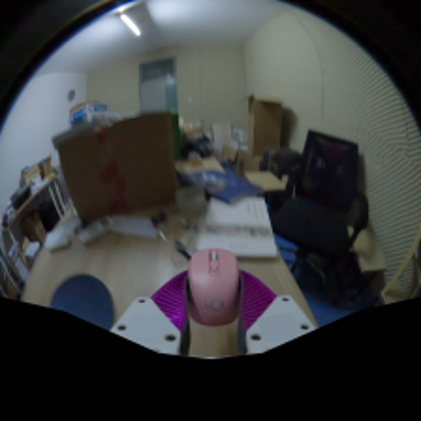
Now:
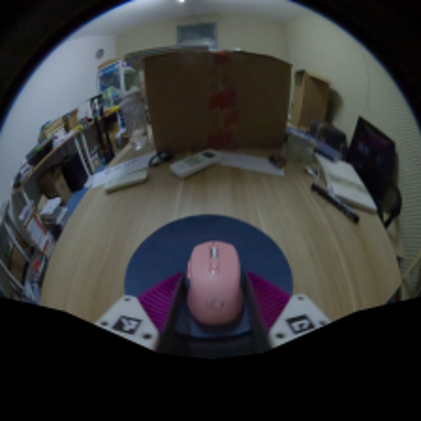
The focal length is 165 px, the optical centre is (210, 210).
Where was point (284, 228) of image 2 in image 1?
[124, 288]
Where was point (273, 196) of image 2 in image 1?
[131, 259]
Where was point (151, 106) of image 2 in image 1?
[67, 185]
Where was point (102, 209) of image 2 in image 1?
[46, 263]
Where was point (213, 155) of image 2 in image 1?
[107, 222]
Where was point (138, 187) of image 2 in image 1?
[63, 249]
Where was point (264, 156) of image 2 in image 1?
[148, 217]
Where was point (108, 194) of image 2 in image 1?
[49, 253]
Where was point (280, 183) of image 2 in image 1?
[146, 245]
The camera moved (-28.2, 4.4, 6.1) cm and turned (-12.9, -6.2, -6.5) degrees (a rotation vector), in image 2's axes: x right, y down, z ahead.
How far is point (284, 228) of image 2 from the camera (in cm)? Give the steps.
Match in image 1: (124, 288)
Lens distortion: too large to triangulate
Estimated depth ≈ 25.6 cm
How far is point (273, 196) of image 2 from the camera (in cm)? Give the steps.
Match in image 1: (131, 259)
Lens distortion: too large to triangulate
Estimated depth ≈ 31.6 cm
